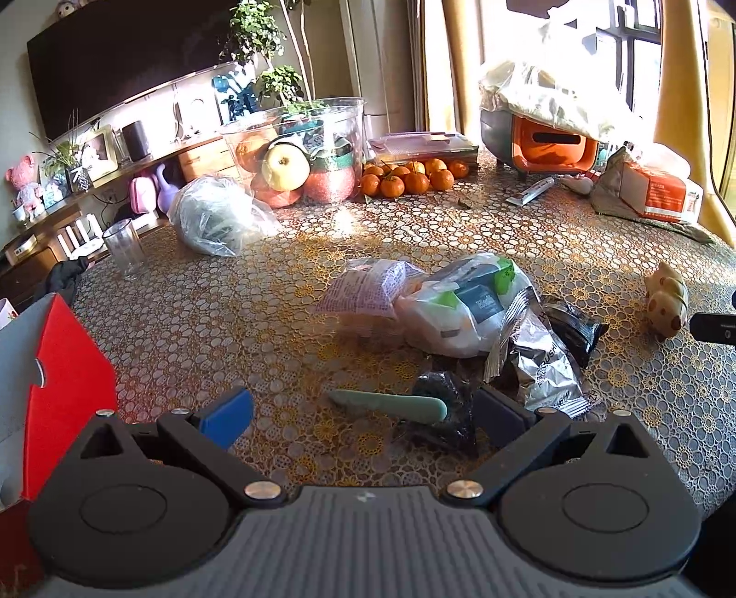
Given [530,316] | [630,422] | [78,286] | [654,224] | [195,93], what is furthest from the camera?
[195,93]

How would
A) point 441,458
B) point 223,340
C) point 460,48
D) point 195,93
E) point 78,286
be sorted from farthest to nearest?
point 195,93
point 460,48
point 78,286
point 223,340
point 441,458

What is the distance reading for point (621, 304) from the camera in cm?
27.4

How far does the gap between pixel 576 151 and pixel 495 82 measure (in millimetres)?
184

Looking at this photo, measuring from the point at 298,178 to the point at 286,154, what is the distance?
0.039m

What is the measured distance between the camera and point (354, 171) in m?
0.484

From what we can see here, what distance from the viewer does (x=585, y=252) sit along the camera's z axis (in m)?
0.343

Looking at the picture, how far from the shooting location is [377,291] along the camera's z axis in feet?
0.852

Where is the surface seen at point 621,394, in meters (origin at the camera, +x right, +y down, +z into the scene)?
(0.196, 0.067, 0.204)

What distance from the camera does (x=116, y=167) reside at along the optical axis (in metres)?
1.348

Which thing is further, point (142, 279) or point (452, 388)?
point (142, 279)

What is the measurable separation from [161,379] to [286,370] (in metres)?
0.125

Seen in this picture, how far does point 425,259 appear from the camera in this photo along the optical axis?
0.362 metres

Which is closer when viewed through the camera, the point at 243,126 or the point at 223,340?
the point at 223,340

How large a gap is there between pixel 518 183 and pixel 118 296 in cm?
63.8

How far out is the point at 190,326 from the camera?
32.6 cm

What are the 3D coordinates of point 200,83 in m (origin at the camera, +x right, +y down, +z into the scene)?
(-0.856, -1.158, 1.363)

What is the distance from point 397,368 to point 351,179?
0.327m

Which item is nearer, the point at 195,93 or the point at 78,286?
the point at 78,286

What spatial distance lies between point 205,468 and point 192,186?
1.554 ft

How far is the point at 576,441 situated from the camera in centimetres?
7.5

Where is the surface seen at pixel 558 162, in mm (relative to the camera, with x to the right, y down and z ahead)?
(327, -245, 481)

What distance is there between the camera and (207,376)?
0.271 metres
